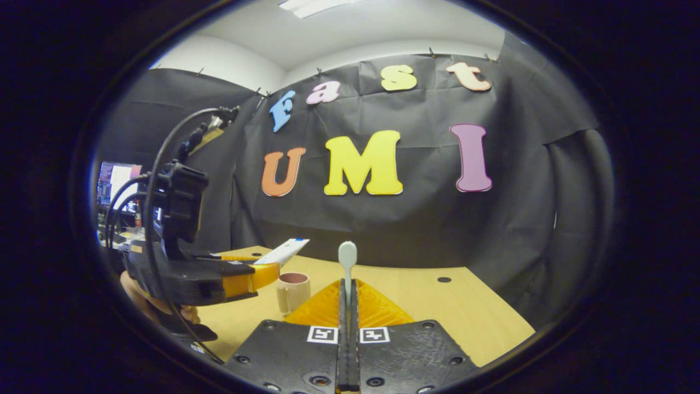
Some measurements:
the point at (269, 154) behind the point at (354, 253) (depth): 89.3 cm
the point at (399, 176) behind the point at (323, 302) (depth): 59.2 cm
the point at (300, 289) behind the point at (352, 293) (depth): 20.2 cm
